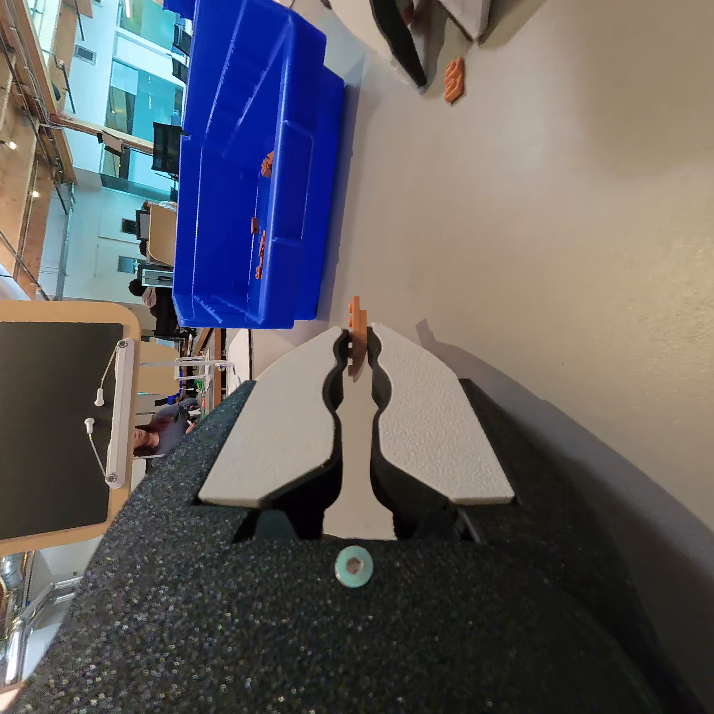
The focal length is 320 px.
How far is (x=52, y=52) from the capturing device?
467.0 cm

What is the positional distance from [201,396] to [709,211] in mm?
2293

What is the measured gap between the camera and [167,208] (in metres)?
1.829

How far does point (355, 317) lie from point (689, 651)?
13.5 centimetres

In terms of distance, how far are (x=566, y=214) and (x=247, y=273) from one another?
0.452 meters

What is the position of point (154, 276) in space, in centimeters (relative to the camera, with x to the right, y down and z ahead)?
(-193.1, -76.2, 298.8)

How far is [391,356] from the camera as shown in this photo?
10.5cm

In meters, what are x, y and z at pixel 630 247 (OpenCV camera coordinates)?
(0.078, -0.031, 0.090)

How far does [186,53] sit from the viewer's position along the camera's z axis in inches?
175.26

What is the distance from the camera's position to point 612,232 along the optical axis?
3.68 inches

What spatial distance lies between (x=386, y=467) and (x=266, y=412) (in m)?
0.035

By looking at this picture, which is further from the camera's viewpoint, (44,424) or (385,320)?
(44,424)

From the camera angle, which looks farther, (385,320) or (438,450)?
(385,320)

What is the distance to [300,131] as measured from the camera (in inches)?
8.35

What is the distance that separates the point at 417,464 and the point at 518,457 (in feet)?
0.076

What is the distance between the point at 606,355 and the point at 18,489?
630 millimetres

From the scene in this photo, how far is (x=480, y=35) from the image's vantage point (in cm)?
13.6

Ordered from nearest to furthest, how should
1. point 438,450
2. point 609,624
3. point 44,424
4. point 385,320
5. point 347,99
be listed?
1. point 609,624
2. point 438,450
3. point 385,320
4. point 347,99
5. point 44,424

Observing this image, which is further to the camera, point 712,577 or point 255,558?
point 712,577

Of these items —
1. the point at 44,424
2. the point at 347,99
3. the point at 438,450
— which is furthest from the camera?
the point at 44,424

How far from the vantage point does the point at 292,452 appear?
0.073 m

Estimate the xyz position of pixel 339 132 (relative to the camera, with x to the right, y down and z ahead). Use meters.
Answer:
(-0.015, -0.179, 0.248)

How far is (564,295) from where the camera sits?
10.5cm
